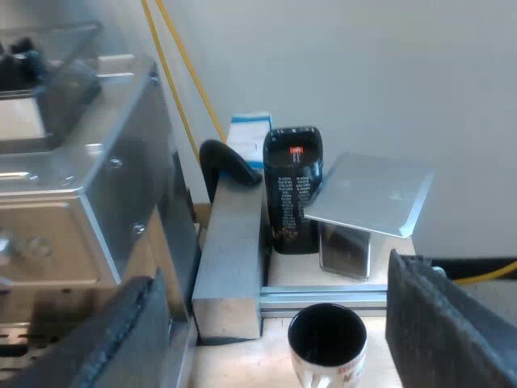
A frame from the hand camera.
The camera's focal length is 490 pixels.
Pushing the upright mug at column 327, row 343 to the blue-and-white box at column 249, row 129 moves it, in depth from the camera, farther
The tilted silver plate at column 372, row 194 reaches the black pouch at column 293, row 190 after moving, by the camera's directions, 4.0 inches left, 0.2 inches up and 1.2 inches forward.
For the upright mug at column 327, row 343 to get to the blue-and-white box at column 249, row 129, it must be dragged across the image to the left.
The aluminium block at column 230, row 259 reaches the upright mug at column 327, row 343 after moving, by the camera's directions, 4.6 inches right, 3.5 inches down and 3.1 inches back.
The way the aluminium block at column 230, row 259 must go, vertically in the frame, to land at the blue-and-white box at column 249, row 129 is up.
